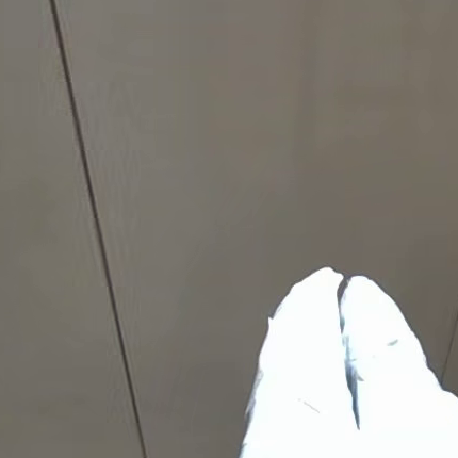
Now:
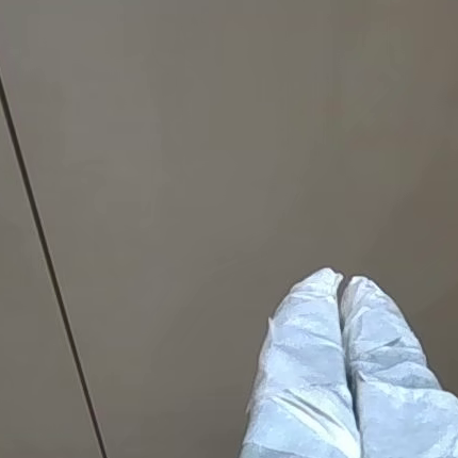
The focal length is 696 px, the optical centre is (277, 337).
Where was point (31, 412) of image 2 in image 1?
[85, 387]
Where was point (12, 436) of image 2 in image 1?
[68, 406]
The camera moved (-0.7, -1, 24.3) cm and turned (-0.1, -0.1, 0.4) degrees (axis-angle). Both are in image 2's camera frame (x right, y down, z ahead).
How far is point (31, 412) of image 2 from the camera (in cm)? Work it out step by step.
In image 1: (85, 387)
Lens distortion: small
With the camera's turn undone = (85, 387) rotated by (0.1, 0.1, -0.4) degrees = (87, 387)
Disparity in x = 87 - 31 = 56 px
Pixels from centre = 87 - 277 = -190 px
Depth = (focal length * move right - pixels from centre * move ahead) / disparity = (696 * (-0.7) - (-190) * 24.3) / 56 = (-487.2 - (-4617)) / 56 = 4129.8 / 56 = 73.7 cm
